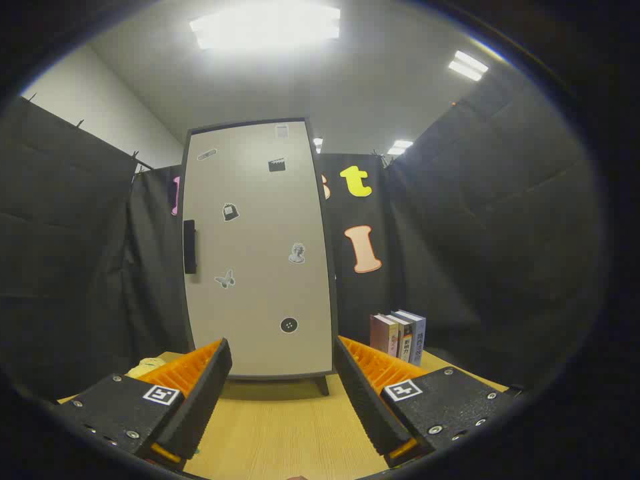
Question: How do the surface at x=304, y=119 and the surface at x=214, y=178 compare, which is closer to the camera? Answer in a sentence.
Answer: Comparing the surface at x=304, y=119 and the surface at x=214, y=178, the smaller distance from the camera belongs to the surface at x=214, y=178.

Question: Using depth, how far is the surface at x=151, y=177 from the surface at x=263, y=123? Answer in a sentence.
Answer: In the real scene, the surface at x=151, y=177 and the surface at x=263, y=123 are separated by 1127 mm, point to point.

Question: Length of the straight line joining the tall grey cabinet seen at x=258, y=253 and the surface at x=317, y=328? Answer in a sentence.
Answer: The tall grey cabinet seen at x=258, y=253 and the surface at x=317, y=328 sit about 231 mm from each other.

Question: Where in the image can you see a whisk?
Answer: There isn't a whisk in this view.

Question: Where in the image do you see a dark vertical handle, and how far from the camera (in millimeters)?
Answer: x=190, y=247, 416 mm

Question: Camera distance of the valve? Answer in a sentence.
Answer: I can't see the valve here.

